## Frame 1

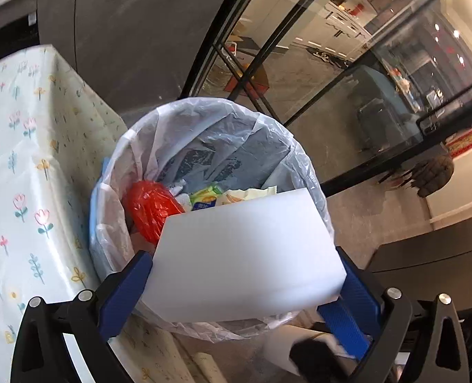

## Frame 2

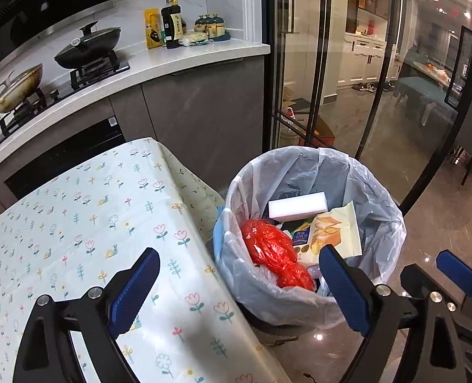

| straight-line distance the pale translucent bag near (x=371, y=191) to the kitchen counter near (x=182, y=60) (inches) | 26.7 |
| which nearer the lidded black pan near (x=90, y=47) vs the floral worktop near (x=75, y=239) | floral worktop |
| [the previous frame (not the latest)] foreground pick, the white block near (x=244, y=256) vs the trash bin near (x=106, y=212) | white block |
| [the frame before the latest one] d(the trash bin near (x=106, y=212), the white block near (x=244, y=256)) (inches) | 4.4 |
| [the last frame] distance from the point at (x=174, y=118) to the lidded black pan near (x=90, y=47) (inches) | 18.7 |
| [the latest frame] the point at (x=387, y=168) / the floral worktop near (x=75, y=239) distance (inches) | 32.4 |
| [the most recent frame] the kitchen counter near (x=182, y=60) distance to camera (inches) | 23.8 |
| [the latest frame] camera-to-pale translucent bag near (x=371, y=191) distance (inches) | 10.9 |
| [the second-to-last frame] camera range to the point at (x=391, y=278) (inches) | 40.0 |
